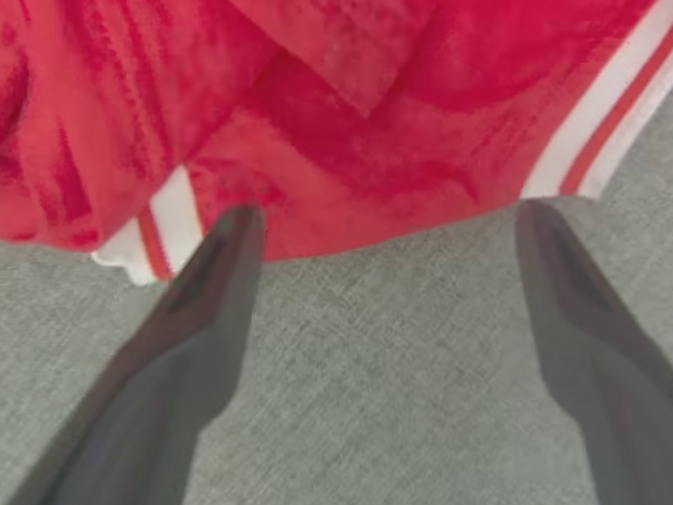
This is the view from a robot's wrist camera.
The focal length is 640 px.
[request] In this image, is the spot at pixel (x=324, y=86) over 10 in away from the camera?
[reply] no
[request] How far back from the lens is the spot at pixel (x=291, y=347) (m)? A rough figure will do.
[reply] 0.15 m
